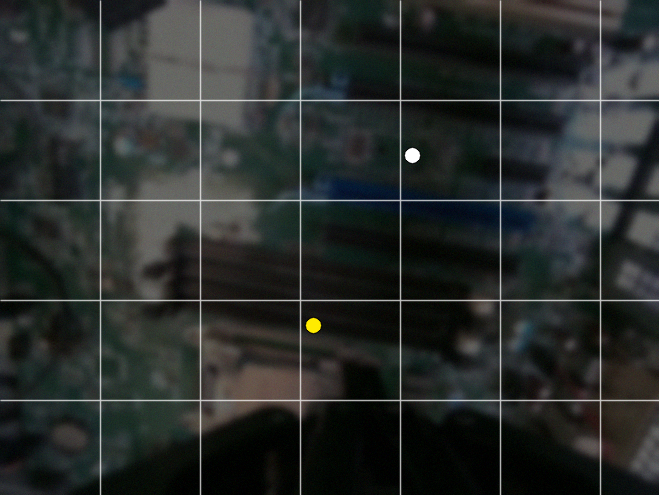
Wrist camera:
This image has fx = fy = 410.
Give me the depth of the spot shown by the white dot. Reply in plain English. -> The z-distance from the camera to the spot shown by the white dot is 6.9 in.
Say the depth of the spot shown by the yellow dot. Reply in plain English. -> In camera coordinates, the spot shown by the yellow dot has a depth of 7.8 in.
